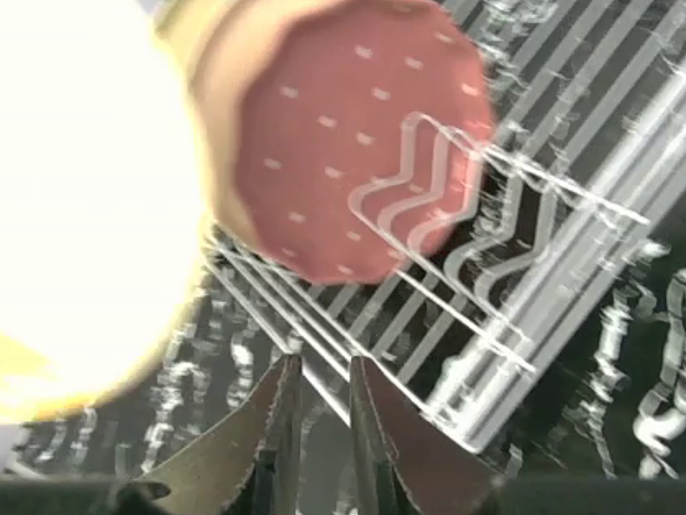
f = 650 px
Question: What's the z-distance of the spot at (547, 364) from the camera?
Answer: 15.9 in.

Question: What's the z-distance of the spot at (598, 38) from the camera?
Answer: 18.9 in.

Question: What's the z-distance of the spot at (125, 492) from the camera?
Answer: 1.6 in.

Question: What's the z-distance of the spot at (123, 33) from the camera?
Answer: 8.5 in.

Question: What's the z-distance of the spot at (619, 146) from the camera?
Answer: 17.2 in.

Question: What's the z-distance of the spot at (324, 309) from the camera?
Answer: 21.1 in.

